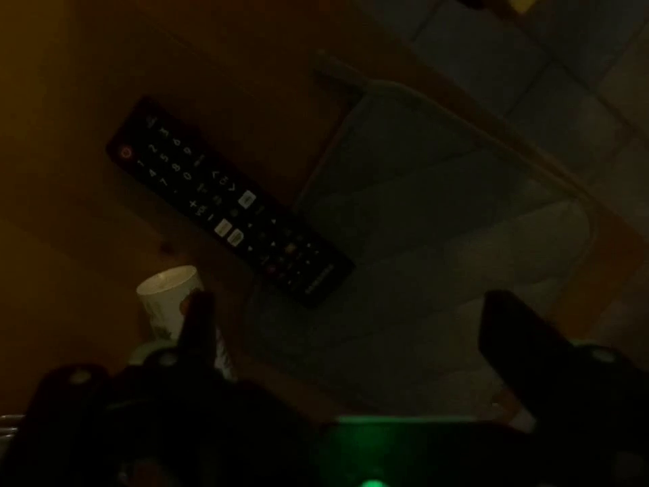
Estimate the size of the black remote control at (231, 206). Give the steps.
Physical size ≈ 17.3 cm
Edges: (123, 122), (337, 288)
Size in pixels = sqrt((337 - 123)^2 + (288 - 122)^2) = 271 px
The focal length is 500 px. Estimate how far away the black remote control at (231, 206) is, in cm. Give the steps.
Depth = focal length * physical size / size in pixels = 500 * 17.3 / 271 = 31.9 cm
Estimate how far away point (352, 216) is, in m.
0.334
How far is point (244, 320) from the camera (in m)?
0.351
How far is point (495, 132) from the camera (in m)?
0.327
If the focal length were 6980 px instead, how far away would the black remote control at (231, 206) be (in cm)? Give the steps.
Depth = focal length * physical size / size in pixels = 6980 * 17.3 / 271 = 445.6 cm
